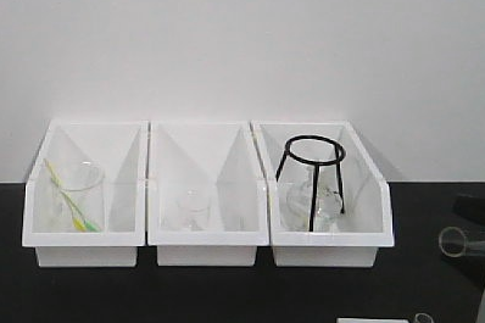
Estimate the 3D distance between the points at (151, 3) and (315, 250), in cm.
41.2
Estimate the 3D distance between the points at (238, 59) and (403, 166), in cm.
34.1
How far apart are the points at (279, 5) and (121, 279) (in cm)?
44.5
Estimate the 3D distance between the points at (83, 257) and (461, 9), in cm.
64.8
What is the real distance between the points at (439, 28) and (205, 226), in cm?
45.4
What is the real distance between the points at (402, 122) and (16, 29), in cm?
61.5
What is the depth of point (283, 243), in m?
0.763
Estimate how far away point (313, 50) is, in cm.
89.3
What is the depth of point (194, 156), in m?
0.956
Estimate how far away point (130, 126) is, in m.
0.942
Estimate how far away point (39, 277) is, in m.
0.783
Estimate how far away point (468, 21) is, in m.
0.883
